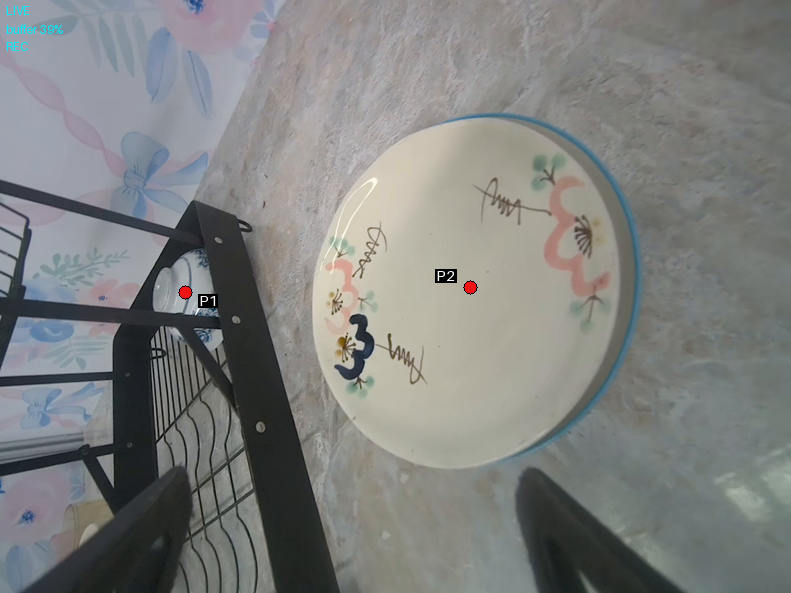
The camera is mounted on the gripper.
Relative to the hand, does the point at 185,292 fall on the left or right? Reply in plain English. Left, I think.
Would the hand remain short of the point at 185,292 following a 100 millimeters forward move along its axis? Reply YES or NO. YES.
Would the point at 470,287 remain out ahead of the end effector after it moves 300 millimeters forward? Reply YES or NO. NO.
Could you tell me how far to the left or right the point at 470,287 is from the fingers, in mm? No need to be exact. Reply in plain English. 75 millimeters to the right to line up with the point at 470,287.
